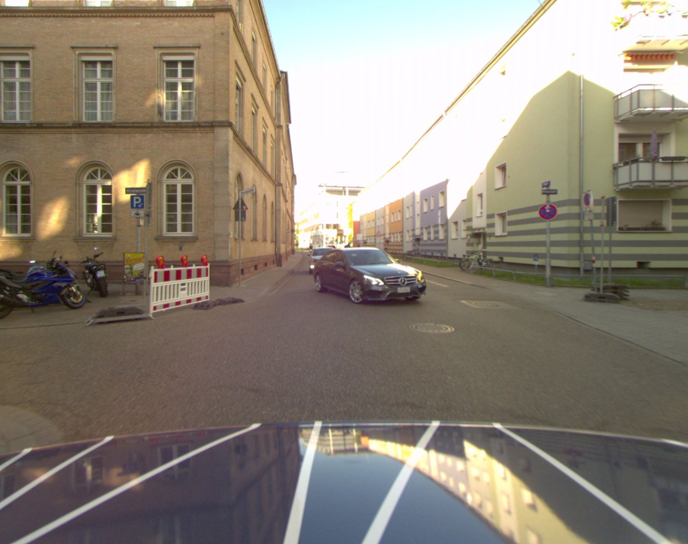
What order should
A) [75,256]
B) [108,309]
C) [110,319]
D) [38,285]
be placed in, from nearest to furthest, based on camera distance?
1. [110,319]
2. [38,285]
3. [108,309]
4. [75,256]

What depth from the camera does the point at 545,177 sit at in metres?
16.2

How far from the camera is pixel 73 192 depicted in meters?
11.8

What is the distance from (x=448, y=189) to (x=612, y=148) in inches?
541

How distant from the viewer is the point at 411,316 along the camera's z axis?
793 cm

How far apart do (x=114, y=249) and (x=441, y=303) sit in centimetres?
1180

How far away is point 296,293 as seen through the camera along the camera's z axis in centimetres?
1227

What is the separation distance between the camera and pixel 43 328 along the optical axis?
679 centimetres

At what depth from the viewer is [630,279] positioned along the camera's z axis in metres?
14.1

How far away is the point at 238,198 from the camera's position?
14610mm

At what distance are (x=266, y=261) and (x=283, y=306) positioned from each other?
1125 centimetres

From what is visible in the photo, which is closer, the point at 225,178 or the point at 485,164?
the point at 225,178

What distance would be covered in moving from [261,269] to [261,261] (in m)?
0.47

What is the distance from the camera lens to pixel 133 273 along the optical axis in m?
9.72

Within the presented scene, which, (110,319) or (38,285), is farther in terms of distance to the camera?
(38,285)

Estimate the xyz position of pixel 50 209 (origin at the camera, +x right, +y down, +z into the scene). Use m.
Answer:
(-10.75, -2.28, 11.78)

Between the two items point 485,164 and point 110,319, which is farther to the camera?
point 485,164

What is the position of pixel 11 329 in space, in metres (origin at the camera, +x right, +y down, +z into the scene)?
(-6.80, 1.17, 6.68)

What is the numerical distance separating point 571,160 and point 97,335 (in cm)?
1722

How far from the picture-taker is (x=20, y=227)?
1195cm

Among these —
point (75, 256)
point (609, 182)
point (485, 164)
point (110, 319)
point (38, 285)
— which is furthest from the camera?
point (485, 164)

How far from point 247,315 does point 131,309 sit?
3181 mm

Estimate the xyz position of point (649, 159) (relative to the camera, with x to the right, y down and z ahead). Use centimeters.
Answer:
(1135, -426, 1366)
